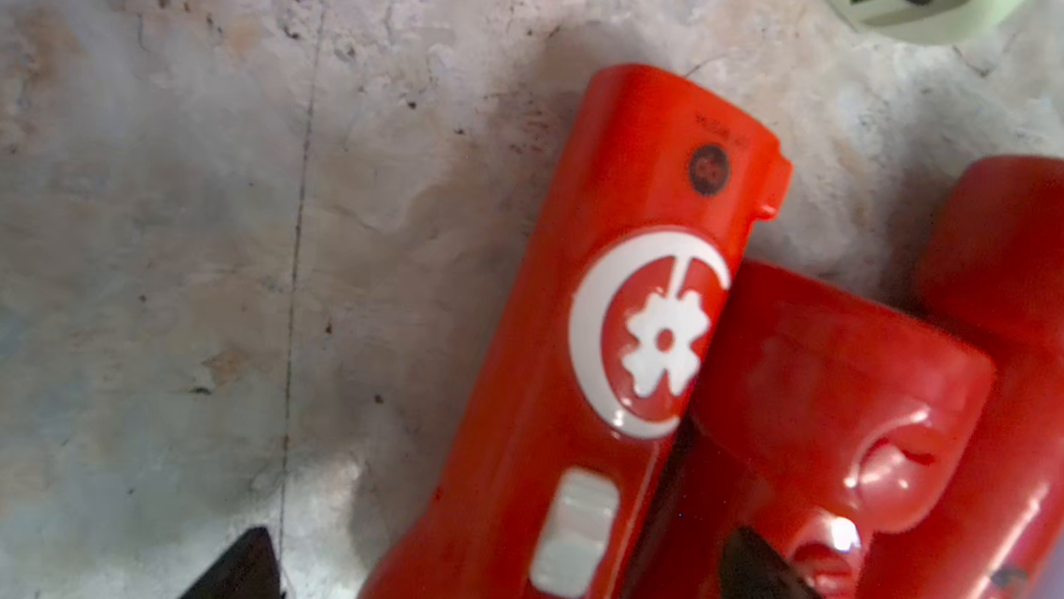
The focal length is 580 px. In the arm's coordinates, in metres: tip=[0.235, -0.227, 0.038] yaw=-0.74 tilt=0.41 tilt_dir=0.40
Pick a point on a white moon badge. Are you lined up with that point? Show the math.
White moon badge: at (646, 336)
Where the gripper would land: (496, 547)
Gap right in the image ≈ 0.024 m
Gap up in the image ≈ 0.033 m
Image right, in the arm's axes = (cos(yaw), sin(yaw)) = (cos(-0.74), sin(-0.74)) = (0.738, -0.674)
Image up, in the arm's axes = (-sin(yaw), cos(yaw)) = (0.674, 0.738)
Move = gap right · image right + gap up · image up = 0.024 · (0.738, -0.674) + 0.033 · (0.674, 0.738) = (0.040, 0.008) m
Target = tip + move = (0.235, -0.227) + (0.040, 0.008) = (0.275, -0.219) m
Distance to move = √(0.040² + 0.008²) = 0.041 m
Lined up (within 0.02 m)? 0.041 ≥ 0.02, so no
